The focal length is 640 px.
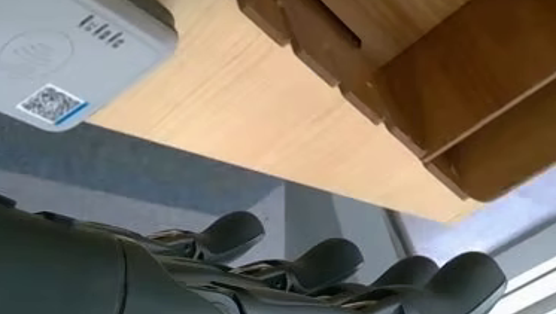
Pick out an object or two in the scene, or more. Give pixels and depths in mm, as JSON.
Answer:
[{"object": "grey card reader", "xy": [18, 36], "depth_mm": 268}]

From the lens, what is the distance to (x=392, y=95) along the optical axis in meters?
0.273

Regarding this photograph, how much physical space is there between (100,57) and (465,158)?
0.168m

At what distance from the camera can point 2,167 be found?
1660mm

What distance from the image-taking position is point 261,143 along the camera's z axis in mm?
449

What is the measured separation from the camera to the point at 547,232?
3429 mm

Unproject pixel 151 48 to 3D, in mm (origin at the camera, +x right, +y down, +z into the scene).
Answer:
(-57, -50, 295)

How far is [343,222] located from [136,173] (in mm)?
699

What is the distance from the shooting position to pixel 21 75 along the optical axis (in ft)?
0.944

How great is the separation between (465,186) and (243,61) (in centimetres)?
15.5

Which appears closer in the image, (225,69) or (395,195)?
(225,69)

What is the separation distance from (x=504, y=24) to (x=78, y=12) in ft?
0.569

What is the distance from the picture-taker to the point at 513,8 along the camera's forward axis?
24.7cm

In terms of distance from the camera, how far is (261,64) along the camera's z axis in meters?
0.375

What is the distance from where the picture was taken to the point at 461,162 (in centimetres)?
27.5

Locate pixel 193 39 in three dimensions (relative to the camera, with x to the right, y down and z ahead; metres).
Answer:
(-0.044, -0.063, 0.342)
